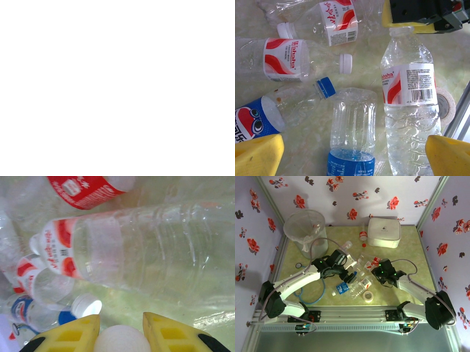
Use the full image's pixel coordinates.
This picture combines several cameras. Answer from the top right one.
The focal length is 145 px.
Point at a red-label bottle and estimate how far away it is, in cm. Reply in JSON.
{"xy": [407, 109], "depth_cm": 17.0}
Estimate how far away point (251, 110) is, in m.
0.182
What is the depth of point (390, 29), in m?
0.194
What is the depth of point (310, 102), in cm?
20.4
